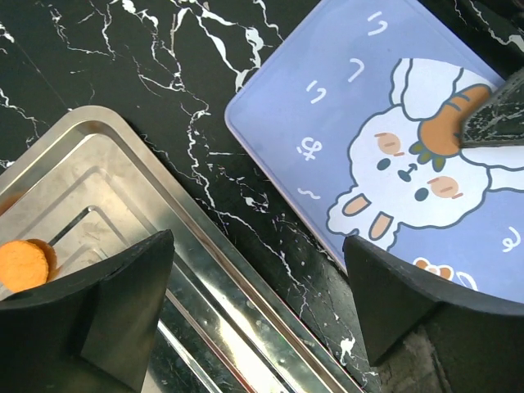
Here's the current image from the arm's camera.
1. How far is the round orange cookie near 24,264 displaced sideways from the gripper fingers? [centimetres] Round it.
Left 19 centimetres
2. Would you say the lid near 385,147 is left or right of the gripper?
Right
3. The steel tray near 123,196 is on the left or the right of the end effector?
Left
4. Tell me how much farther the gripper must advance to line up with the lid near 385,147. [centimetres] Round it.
About 5 centimetres
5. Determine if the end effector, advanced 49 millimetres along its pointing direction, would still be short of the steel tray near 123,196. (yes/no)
Yes
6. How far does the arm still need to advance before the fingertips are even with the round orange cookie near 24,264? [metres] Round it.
About 0.04 metres
